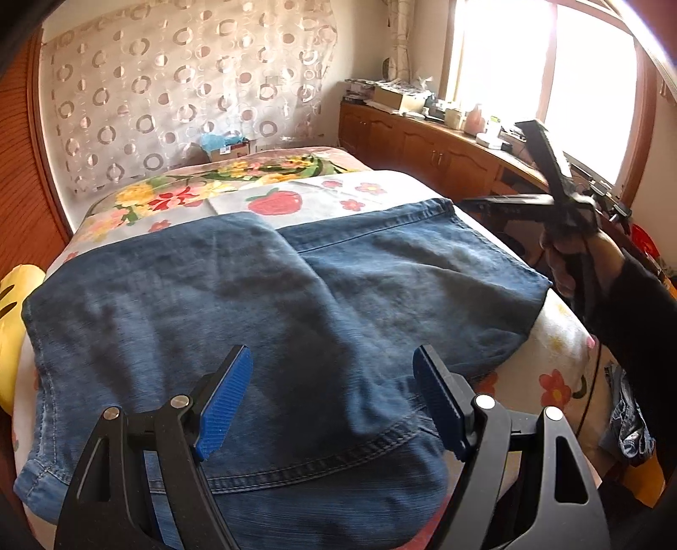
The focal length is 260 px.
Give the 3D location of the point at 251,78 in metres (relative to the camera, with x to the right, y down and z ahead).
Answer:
(-0.594, -1.518, 1.419)

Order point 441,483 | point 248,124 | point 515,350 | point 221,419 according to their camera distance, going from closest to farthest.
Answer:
point 221,419 < point 441,483 < point 515,350 < point 248,124

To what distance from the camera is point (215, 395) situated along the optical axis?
2.93 inches

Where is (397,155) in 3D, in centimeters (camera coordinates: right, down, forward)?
(45.3, -88.6, 159.4)

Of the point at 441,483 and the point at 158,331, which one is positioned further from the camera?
the point at 158,331

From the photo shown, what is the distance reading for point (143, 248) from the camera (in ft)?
0.567

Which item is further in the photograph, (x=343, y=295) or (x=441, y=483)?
(x=343, y=295)

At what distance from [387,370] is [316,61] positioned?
2243 mm

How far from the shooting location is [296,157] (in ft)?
4.211

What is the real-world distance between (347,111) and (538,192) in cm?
163.7

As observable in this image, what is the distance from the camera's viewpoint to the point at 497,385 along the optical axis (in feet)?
0.575

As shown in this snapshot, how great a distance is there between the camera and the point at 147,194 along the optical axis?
933 mm

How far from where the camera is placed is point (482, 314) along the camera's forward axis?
0.695 feet

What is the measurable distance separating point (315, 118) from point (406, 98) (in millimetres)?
806

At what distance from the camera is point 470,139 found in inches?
45.82

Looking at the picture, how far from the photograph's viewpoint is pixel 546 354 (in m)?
0.197

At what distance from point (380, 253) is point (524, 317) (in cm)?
16.4

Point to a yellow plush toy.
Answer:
(13, 321)
